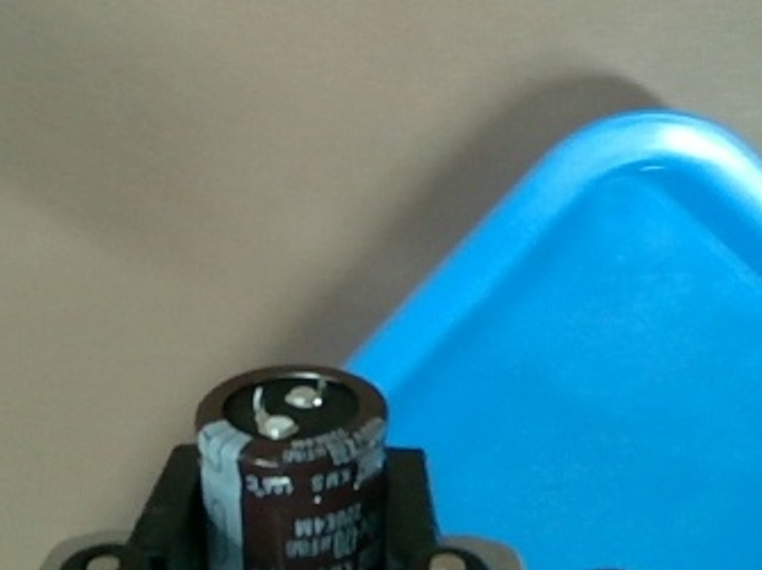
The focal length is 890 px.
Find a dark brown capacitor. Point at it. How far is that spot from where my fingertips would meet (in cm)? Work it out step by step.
Where the fingertips would meet: at (296, 528), depth ≈ 16.4 cm
Dark brown capacitor: at (293, 541), depth ≈ 12.6 cm
Ahead = object depth - fingertip depth = 12.6 - 16.4 = -3.8 cm
Right of the fingertips ≈ 0.2 cm
Down from the fingertips ≈ -1.3 cm
Total distance = √(ahead² + right² + down²) = √((-3.8)² + 0.2² + (-1.3)²) = 4.0 cm
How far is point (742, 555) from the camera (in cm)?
29.9
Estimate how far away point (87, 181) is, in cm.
27.4
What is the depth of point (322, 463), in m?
0.12
